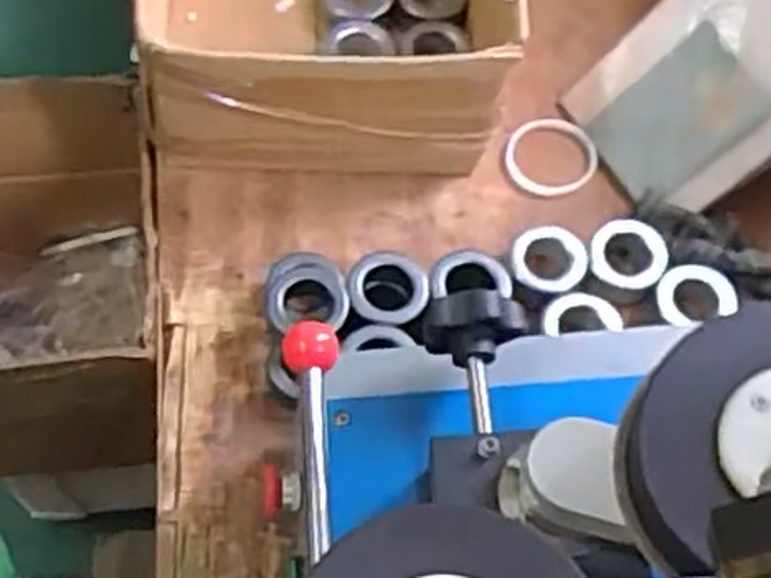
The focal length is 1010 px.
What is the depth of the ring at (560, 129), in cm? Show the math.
Edge pixels: (501, 157), (598, 157)
Actual size ≈ 9.4 cm
Apparent size = 598 - 501 = 97 px
Distance = focal length × actual size / apparent size = 1010 × 9.4 / 97 = 97.9 cm
